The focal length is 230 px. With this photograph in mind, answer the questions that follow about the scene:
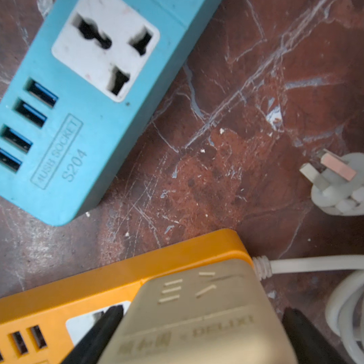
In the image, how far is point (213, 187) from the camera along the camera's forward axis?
139 mm

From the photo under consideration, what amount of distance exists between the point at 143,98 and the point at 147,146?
0.119 feet

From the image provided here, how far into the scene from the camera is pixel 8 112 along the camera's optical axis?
0.346 feet

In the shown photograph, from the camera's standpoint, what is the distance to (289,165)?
136 millimetres

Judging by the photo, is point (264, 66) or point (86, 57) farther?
point (264, 66)

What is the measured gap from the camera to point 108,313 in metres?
0.091

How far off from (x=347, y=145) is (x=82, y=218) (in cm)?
16.9

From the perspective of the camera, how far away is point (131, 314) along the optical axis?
8.6 centimetres

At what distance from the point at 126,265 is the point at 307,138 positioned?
129 mm

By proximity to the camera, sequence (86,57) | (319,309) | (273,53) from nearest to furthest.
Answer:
(86,57) < (273,53) < (319,309)

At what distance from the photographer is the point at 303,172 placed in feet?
0.406

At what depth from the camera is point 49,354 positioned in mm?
119

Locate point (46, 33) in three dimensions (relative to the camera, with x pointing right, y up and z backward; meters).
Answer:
(-0.055, 0.057, -0.101)

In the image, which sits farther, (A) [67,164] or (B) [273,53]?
(B) [273,53]

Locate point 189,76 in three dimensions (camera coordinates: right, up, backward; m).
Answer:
(0.005, 0.056, -0.131)

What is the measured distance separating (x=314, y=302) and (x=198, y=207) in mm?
103

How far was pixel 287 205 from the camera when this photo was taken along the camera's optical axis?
0.458 feet
